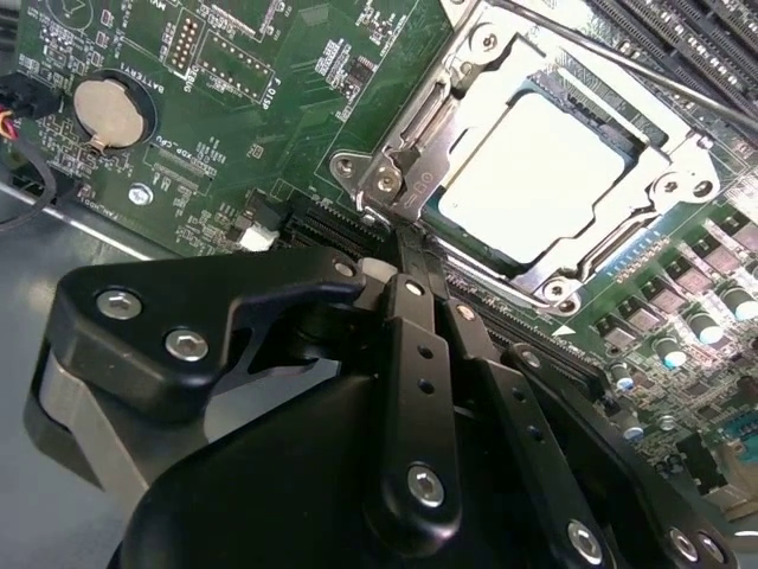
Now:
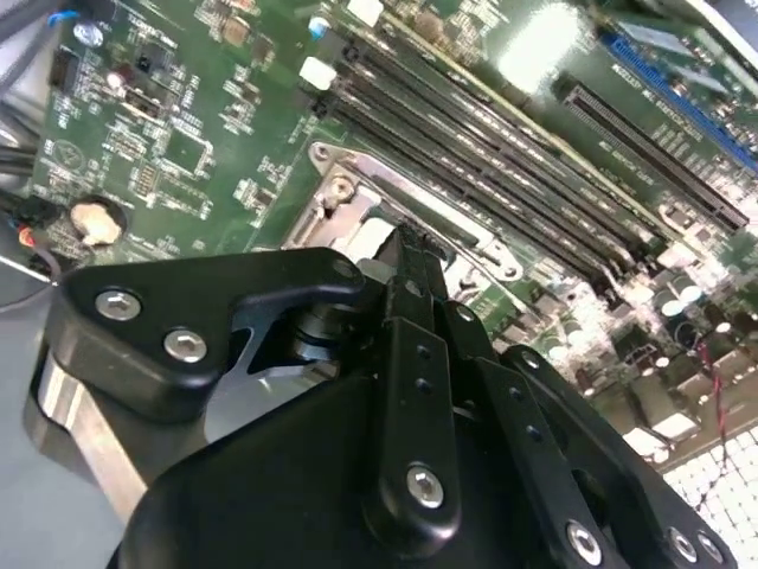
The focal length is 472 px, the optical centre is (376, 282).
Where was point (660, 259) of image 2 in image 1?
out of view
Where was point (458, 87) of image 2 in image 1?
out of view
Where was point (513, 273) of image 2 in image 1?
[706, 190]
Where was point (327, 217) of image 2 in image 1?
[456, 98]
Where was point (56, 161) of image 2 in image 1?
[52, 15]
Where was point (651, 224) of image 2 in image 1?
out of view
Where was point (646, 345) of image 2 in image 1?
out of view
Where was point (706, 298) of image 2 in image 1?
out of view
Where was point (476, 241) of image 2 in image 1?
[665, 138]
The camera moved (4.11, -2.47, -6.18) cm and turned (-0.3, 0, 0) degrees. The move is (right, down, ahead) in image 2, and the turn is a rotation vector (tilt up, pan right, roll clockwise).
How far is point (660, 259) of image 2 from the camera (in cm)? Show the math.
In image 1: out of view, so can't triangulate
Estimated depth ≈ 18.2 cm
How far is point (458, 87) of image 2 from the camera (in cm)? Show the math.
In image 1: out of view, so can't triangulate
Estimated depth ≈ 15.9 cm
